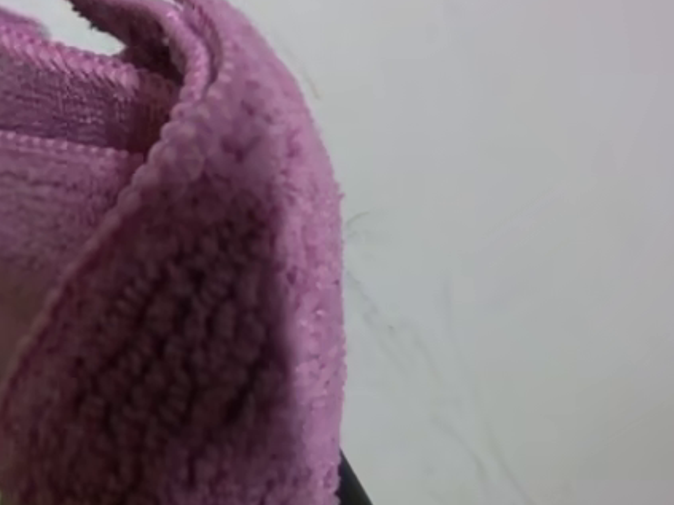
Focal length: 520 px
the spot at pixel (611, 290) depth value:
0.31 metres.
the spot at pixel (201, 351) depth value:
0.07 metres.
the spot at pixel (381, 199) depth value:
0.28 metres.
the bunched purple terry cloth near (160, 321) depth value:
0.07 metres.
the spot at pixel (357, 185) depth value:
0.27 metres.
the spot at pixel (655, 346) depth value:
0.33 metres.
